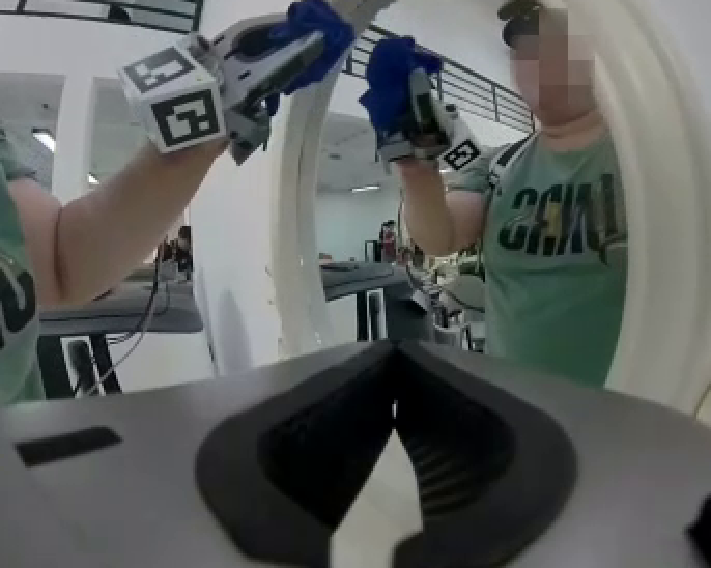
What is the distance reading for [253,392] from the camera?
0.08 meters

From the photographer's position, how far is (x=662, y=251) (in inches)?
4.25

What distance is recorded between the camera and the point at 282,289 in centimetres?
53.9

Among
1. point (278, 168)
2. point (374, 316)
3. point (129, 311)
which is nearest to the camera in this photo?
point (278, 168)

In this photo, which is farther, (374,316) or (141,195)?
(374,316)

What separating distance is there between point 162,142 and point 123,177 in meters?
0.08

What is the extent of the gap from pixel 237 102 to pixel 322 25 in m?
0.12

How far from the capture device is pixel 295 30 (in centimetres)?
24.3

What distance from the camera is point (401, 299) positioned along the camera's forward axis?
119.9cm

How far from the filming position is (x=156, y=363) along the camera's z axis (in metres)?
0.80

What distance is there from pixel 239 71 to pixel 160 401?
0.961ft

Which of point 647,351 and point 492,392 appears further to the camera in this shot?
point 647,351

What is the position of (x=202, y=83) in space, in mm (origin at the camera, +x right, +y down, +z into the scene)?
(-131, -152, 208)

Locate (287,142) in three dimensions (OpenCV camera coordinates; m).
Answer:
(-0.114, -0.218, 0.457)

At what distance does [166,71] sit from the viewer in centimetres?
20.7

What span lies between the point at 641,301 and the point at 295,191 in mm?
476

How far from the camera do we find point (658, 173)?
9.9 cm

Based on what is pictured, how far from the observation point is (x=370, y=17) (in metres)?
0.31

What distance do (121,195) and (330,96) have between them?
330 mm

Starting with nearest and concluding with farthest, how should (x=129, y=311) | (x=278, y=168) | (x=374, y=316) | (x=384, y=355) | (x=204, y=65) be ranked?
(x=384, y=355), (x=204, y=65), (x=278, y=168), (x=129, y=311), (x=374, y=316)

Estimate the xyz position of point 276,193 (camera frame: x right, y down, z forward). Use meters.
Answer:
(-0.132, -0.143, 0.497)

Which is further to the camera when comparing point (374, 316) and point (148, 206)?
point (374, 316)

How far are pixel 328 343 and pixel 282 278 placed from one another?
129 mm
